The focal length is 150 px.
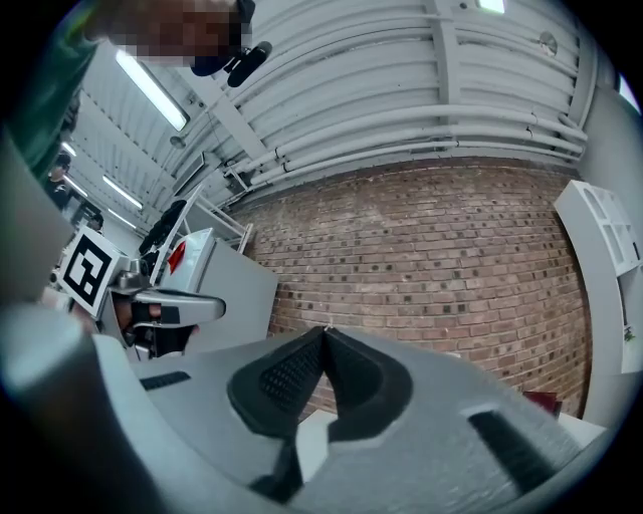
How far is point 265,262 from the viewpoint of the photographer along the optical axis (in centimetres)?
122.9

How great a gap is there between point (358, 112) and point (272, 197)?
127.1 centimetres

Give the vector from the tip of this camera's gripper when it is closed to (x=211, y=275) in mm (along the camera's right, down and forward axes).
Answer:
(-479, 47, 462)

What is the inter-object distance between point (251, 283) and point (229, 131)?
5.213 feet

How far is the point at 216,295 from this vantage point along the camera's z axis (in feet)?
1.905

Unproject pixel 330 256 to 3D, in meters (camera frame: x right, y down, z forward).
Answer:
(0.045, 0.026, 1.006)

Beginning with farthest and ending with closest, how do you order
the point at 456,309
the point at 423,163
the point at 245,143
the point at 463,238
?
the point at 245,143
the point at 423,163
the point at 463,238
the point at 456,309

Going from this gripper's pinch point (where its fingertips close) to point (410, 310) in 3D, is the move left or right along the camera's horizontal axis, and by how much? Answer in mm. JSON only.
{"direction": "right", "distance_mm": 445}

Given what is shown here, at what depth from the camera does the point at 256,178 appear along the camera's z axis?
4.889 ft

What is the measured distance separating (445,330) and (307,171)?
1.560 m

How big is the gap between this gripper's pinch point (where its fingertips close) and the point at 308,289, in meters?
0.876

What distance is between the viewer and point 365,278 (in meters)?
0.846

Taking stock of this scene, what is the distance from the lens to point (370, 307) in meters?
0.762

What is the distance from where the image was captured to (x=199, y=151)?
1.523 m

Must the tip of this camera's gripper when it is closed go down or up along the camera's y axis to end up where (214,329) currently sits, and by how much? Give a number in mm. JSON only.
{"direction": "down", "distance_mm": 291}

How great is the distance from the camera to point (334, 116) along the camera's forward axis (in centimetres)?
115.9

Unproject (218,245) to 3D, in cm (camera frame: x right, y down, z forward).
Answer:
(-47.5, -3.2, 60.8)

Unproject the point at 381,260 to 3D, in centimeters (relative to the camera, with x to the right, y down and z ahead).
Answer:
(34.0, 4.7, 85.3)

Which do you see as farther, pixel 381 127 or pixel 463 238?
pixel 381 127

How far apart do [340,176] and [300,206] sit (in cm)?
48.1

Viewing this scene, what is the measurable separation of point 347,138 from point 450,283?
1.381m

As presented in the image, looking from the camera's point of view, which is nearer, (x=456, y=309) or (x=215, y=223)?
(x=456, y=309)

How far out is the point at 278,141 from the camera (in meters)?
1.446

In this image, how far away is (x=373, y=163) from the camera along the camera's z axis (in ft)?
4.109

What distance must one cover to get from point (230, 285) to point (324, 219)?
2.668 ft

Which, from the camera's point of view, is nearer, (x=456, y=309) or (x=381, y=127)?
(x=456, y=309)

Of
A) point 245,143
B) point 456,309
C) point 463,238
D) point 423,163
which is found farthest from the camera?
point 245,143
